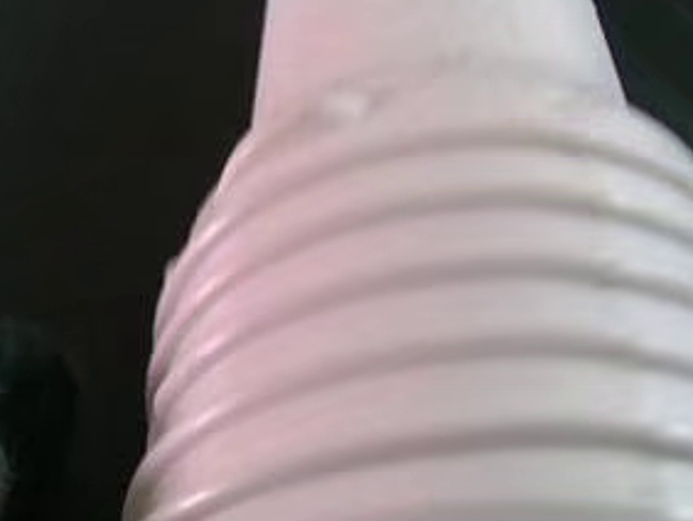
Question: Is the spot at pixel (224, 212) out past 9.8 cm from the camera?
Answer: No

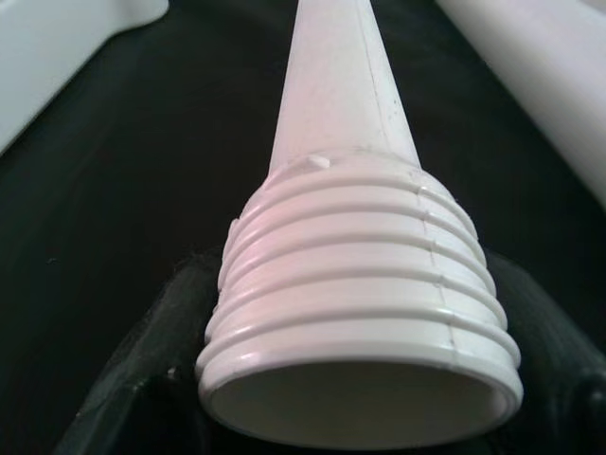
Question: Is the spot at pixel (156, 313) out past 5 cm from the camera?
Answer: Yes

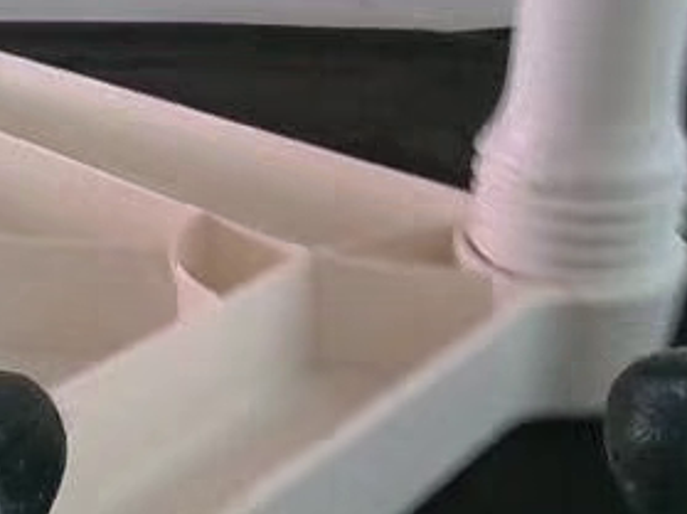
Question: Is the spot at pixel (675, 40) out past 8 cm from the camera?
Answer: Yes

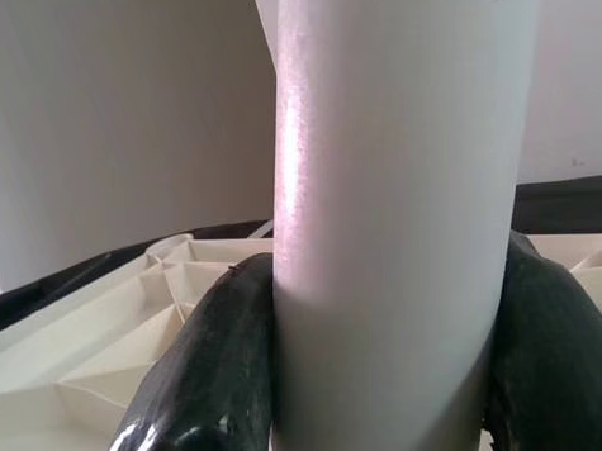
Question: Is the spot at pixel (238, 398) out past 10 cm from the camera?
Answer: No

